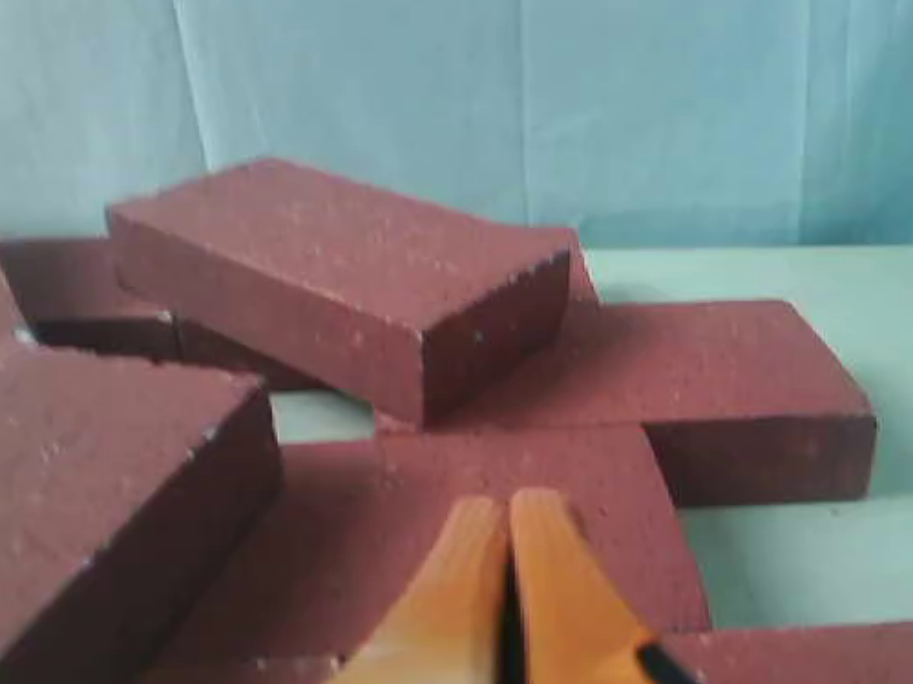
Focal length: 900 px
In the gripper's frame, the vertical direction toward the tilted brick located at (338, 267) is down.
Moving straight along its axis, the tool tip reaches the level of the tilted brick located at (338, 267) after 313 mm.
